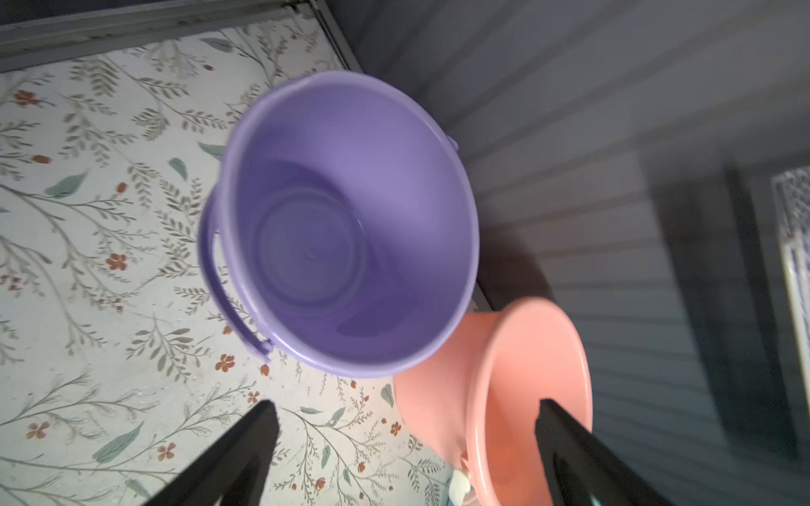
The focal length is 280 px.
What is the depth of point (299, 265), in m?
0.34
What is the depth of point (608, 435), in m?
0.56
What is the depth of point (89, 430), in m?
0.23
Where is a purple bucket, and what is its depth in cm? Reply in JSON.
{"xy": [341, 206], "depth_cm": 38.0}
